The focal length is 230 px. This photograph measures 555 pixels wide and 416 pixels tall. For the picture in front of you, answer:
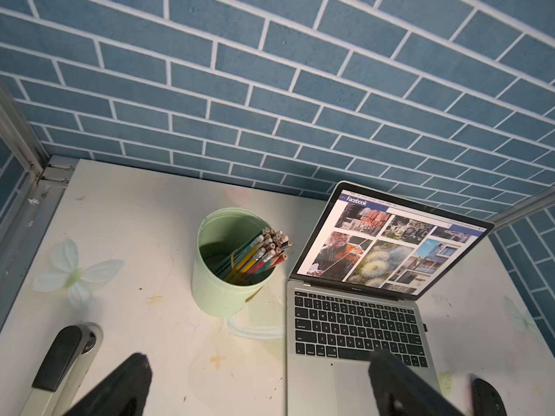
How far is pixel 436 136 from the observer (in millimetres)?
488

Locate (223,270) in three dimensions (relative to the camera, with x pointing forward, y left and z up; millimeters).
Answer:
(318, 77, -84)

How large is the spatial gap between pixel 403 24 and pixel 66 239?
581mm

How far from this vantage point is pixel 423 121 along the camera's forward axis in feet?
1.504

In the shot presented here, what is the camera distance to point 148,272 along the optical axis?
1.221ft

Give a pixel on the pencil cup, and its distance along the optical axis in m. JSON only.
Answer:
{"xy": [222, 288], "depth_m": 0.266}

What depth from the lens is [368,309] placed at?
18.70 inches

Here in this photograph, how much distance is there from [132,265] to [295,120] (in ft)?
1.205

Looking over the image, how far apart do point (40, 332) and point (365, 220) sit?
492 mm

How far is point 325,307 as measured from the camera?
17.47 inches

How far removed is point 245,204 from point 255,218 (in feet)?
0.644

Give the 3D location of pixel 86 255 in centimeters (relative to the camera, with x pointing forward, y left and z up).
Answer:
(35.4, 31.3, -7.2)

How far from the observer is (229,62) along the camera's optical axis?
34.9 centimetres

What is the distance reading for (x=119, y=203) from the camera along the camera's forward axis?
41.8 cm

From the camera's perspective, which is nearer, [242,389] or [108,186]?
[242,389]

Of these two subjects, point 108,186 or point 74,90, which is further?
point 108,186

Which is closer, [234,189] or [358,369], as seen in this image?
[358,369]

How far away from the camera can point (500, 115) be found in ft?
1.522
